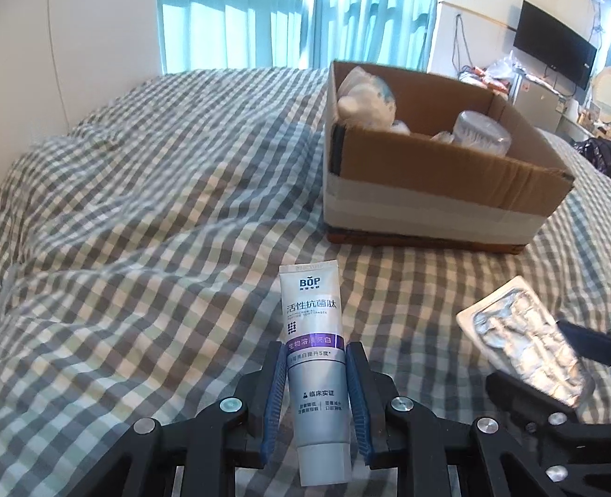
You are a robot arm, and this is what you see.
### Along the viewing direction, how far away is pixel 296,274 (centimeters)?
14.3

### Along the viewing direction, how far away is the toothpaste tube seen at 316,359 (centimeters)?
11.3

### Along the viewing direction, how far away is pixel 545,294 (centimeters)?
20.6

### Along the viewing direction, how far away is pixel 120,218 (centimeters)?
22.9

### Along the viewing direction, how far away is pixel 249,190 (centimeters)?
26.7

